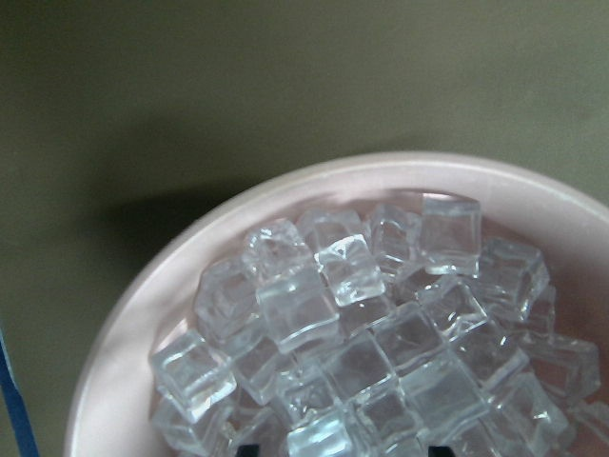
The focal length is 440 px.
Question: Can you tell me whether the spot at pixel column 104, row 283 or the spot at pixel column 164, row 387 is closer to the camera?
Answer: The spot at pixel column 164, row 387.

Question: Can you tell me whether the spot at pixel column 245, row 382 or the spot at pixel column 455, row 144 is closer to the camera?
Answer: The spot at pixel column 245, row 382.

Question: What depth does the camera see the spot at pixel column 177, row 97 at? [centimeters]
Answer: 21.4 centimeters.

